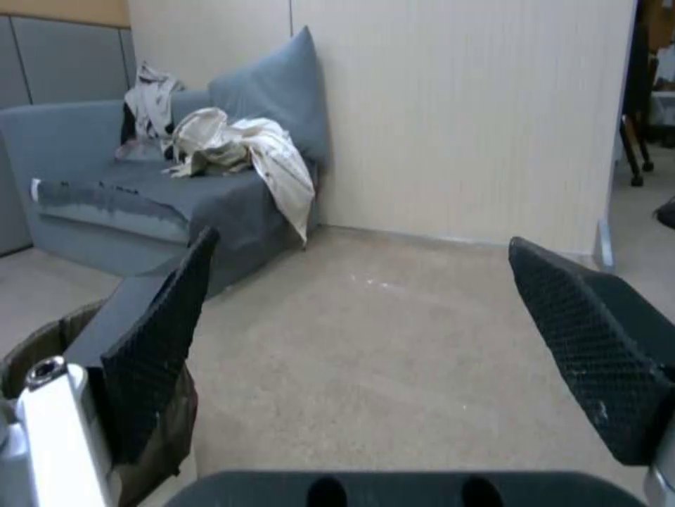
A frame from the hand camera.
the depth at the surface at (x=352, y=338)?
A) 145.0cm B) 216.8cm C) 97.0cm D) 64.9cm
C
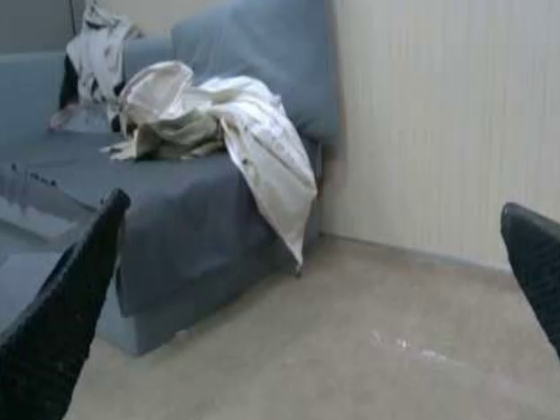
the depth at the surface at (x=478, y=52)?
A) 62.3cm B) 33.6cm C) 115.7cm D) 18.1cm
C
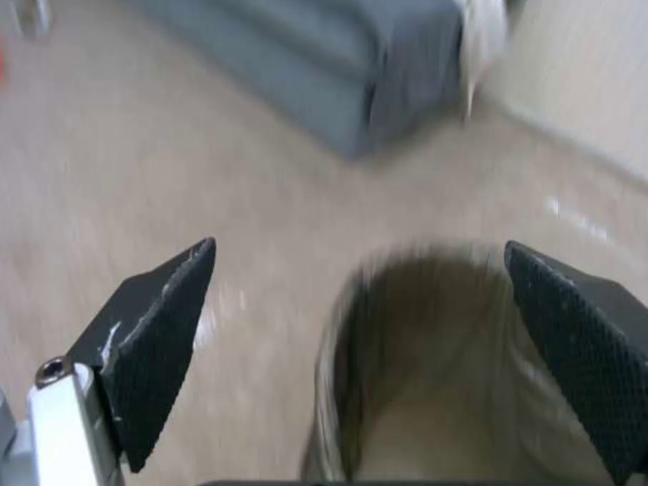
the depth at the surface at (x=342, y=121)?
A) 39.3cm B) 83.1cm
B
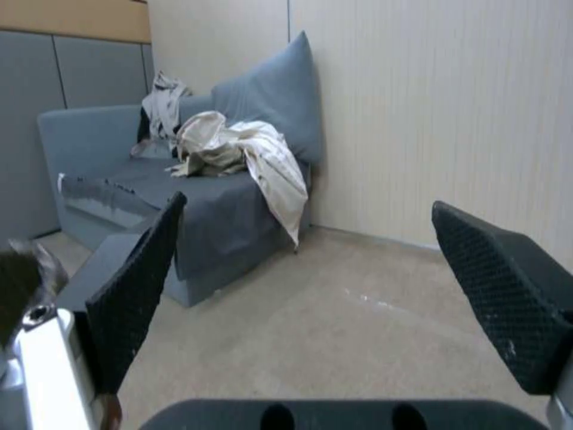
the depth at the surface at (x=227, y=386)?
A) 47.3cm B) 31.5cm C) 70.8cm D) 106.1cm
C
